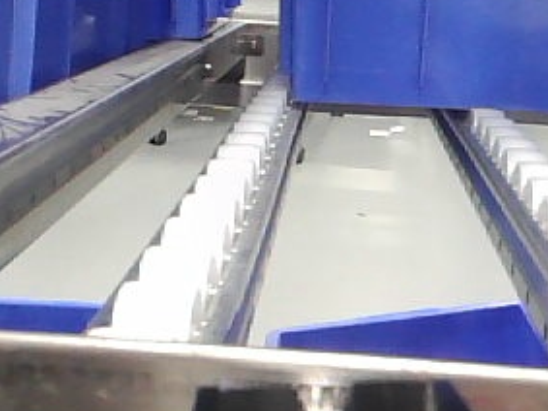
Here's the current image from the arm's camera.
From the viewpoint of this photo, the spot at pixel column 399, row 390 is 11 centimetres away.
With the spot at pixel column 49, row 404 set to zero depth, the spot at pixel column 537, row 268 sits at 22 centimetres.
From the look of it, the spot at pixel column 341, row 404 is 18 centimetres from the camera.
The distance from the camera to the spot at pixel column 212, row 35 is 108 centimetres.
The range from the camera to the spot at pixel column 12, row 10 is 47 centimetres.
The spot at pixel column 303, row 371 is at a depth of 18 centimetres.
Going straight from the spot at pixel column 399, row 390 to the spot at pixel column 537, row 268 covers 31 centimetres.
The actual distance between the spot at pixel column 303, row 371 and the spot at pixel column 49, row 404 is close to 5 centimetres.
